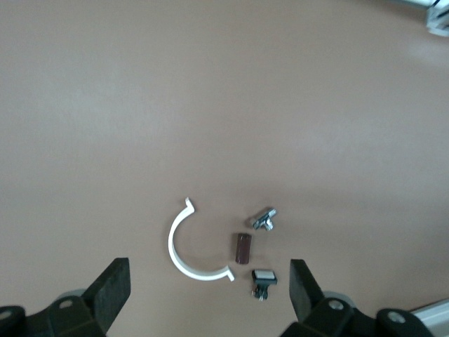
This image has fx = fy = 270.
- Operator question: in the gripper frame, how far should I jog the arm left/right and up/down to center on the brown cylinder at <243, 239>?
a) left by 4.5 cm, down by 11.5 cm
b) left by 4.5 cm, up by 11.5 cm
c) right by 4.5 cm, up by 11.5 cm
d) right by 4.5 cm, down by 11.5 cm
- d)
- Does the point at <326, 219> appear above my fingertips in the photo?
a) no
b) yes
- b)
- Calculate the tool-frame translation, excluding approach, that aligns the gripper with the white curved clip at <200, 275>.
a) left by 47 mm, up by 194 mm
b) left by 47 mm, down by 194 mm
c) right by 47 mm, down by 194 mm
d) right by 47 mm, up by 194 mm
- b)
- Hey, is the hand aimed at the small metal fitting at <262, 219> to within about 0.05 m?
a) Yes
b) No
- b)
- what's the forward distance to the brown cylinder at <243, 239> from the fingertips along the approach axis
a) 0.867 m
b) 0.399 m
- b)
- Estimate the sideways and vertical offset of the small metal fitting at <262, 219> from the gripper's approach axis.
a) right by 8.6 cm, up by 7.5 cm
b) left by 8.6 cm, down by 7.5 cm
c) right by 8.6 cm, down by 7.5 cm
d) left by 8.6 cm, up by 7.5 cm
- c)
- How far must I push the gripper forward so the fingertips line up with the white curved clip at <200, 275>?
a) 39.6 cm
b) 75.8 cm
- a)
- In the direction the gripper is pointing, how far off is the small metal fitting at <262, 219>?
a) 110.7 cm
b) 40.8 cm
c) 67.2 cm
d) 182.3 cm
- b)
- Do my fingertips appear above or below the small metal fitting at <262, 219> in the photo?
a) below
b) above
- a)
